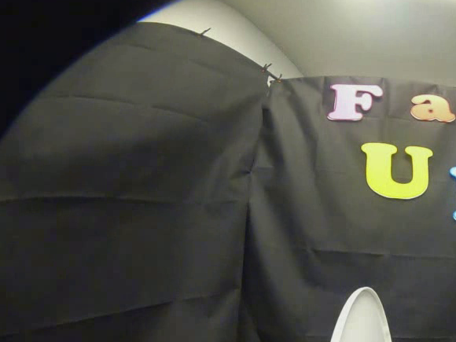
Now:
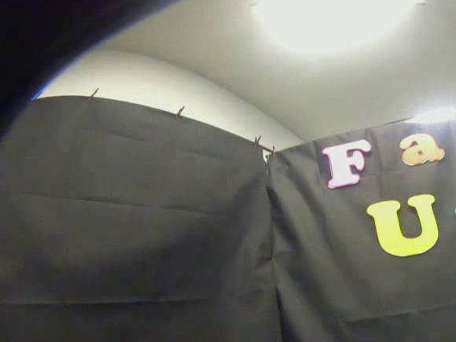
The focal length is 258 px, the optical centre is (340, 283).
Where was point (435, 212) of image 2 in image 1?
[430, 166]
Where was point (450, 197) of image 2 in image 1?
[449, 157]
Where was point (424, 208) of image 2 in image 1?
[420, 159]
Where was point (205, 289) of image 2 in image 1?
[172, 195]
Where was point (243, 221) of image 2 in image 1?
[230, 133]
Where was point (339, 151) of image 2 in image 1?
[348, 89]
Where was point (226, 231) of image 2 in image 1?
[209, 140]
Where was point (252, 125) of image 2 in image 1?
[266, 56]
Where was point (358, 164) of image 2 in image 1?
[365, 105]
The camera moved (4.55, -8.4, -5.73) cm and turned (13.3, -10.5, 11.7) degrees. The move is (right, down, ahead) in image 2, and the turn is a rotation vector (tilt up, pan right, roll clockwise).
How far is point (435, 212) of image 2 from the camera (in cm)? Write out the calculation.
Same point in image 1: (430, 166)
Lens distortion: too large to triangulate
Estimated depth: about 111.2 cm
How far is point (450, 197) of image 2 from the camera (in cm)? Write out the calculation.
Same point in image 1: (449, 157)
Lens distortion: too large to triangulate
Estimated depth: about 110.1 cm
